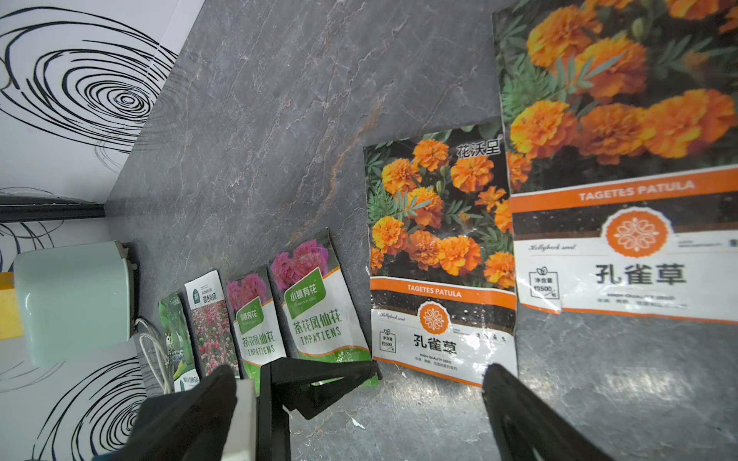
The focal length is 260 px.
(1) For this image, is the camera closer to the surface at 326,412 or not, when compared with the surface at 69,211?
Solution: Yep.
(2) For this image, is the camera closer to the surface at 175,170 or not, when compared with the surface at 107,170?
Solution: Yep.
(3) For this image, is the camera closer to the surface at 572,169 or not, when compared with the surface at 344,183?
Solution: Yep.
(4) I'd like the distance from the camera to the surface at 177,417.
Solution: Approx. 68 mm.
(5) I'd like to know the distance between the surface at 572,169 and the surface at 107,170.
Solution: Approx. 902 mm.
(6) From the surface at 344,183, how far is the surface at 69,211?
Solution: Approx. 889 mm.
